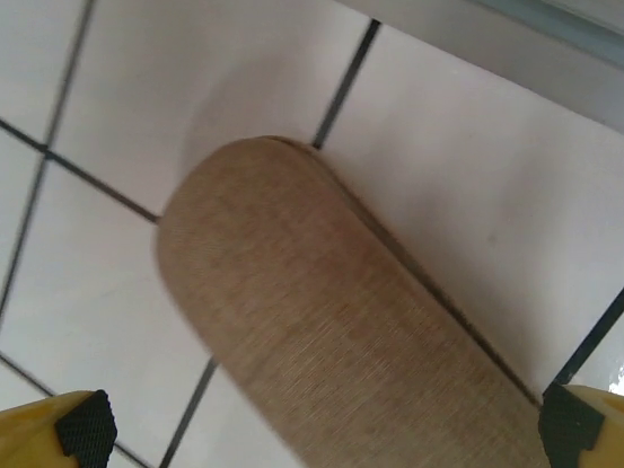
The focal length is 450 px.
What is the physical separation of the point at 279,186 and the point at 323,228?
1.6 centimetres

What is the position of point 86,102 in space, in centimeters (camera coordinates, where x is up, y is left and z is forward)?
(4.9, 8.5, 16.9)

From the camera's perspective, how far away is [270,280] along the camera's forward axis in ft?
0.40

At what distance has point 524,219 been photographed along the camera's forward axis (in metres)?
0.13

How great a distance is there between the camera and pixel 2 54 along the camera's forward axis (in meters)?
0.18

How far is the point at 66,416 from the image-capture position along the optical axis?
0.08 m

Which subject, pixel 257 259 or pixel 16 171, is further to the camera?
pixel 16 171

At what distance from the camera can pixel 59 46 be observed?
16.9 centimetres

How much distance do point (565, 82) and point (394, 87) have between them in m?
0.05

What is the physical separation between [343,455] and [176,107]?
0.12 m

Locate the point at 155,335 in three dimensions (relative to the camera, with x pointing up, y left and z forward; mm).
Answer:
(-40, 61, 173)

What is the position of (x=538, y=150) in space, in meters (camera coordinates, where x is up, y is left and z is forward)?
(0.023, -0.063, 0.124)

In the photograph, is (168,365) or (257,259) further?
(168,365)

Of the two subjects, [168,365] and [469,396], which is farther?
[168,365]

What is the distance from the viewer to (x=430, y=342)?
11.3 cm

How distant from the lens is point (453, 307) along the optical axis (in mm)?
128

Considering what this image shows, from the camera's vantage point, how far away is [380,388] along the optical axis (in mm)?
116

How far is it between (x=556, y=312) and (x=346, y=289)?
63mm

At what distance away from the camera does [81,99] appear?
16.9 cm

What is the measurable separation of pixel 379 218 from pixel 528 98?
0.173 ft

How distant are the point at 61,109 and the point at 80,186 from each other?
3.0cm
